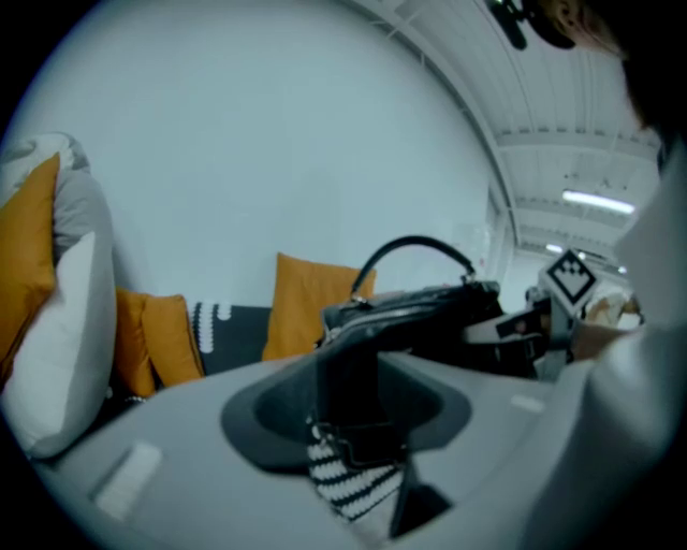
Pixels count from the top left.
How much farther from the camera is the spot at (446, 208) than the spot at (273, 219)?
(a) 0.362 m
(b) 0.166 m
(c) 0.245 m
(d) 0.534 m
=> (d) 0.534 m
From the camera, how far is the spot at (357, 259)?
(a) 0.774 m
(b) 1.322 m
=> (a) 0.774 m
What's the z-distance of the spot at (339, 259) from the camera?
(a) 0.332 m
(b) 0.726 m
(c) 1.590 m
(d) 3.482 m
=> (b) 0.726 m
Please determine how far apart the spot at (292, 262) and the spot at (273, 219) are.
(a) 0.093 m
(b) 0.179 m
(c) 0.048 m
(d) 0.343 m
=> (b) 0.179 m
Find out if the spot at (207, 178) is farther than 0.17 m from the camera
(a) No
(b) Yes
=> (b) Yes
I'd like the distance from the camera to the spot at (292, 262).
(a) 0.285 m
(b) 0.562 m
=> (b) 0.562 m
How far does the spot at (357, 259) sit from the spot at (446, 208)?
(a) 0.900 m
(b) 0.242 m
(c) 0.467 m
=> (a) 0.900 m
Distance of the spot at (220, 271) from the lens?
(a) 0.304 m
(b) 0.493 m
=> (b) 0.493 m
